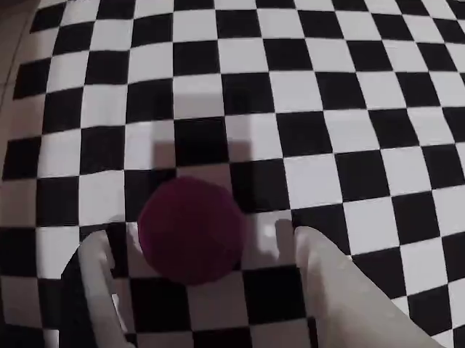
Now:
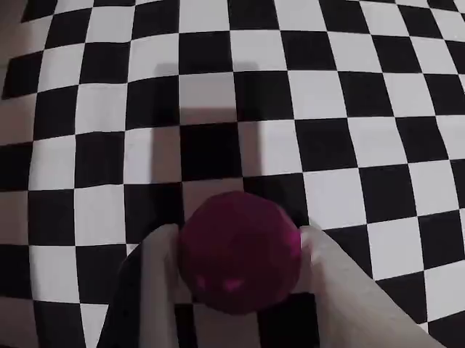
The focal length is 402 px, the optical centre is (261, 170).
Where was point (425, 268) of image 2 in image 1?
[400, 244]
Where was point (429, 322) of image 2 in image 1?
[408, 296]
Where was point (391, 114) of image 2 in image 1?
[365, 108]
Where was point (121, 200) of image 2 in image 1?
[122, 184]
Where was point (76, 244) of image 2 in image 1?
[80, 224]
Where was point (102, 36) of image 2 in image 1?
[104, 45]
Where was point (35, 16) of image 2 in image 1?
[43, 27]
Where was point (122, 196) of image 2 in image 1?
[123, 180]
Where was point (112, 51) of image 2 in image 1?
[113, 58]
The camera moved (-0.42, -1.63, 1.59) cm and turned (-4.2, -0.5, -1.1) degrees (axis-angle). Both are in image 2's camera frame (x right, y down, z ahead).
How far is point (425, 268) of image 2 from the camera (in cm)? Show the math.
Match in image 1: (400, 244)
Lens distortion: too large to triangulate
Depth ≈ 12.9 cm
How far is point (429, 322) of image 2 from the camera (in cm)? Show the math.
Match in image 1: (408, 296)
Lens distortion: too large to triangulate
Depth ≈ 12.3 cm
